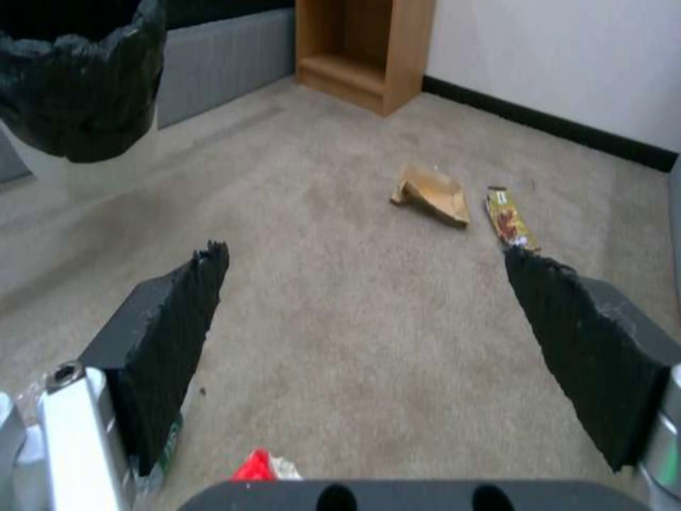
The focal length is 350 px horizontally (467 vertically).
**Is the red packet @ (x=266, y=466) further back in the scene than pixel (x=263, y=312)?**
no

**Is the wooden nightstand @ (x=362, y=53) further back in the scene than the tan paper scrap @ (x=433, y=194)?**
yes

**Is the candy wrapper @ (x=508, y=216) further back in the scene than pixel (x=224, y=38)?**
no

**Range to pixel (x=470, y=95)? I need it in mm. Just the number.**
1321

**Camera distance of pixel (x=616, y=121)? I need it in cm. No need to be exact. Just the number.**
110

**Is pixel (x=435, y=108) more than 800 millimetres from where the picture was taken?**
yes

